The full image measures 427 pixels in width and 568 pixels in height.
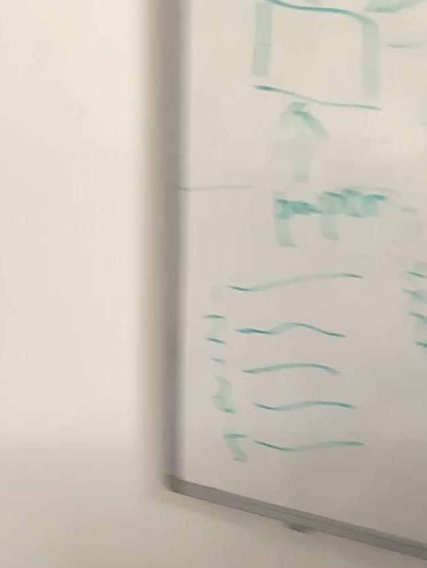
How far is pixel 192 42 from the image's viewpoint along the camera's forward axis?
97 cm

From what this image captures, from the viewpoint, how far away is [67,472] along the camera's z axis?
3.93ft

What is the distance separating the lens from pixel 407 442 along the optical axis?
39.1 inches

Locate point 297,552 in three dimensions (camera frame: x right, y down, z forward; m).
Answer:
(0.09, 0.28, 1.10)

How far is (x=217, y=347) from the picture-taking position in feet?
3.43

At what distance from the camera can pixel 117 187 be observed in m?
1.06

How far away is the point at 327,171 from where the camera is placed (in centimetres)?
95

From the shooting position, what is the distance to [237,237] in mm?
1003

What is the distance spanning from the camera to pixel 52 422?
1.19 m

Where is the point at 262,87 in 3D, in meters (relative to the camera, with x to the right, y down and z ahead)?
(0.04, -0.18, 0.95)

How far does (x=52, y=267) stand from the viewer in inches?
44.4
